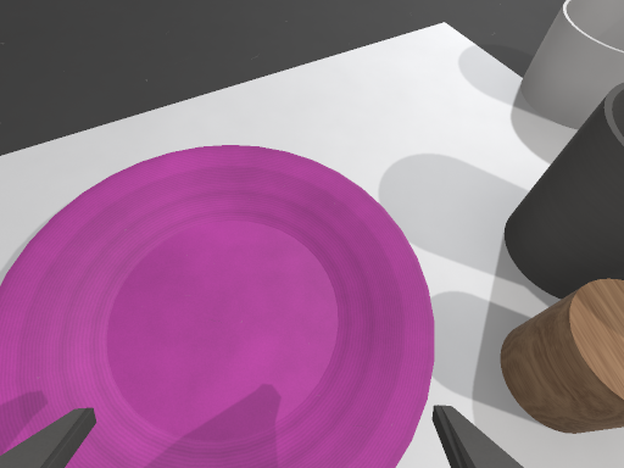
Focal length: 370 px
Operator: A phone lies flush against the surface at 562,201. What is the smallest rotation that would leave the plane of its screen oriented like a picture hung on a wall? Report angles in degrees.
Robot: 2
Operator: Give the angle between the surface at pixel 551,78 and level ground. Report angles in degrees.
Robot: 87
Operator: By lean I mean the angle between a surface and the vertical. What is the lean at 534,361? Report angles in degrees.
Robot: 0
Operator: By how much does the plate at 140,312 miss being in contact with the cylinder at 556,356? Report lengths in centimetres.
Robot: 4.3
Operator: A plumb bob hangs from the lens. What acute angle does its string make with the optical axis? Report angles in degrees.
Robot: 33
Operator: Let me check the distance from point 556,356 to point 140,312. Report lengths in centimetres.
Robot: 19.3
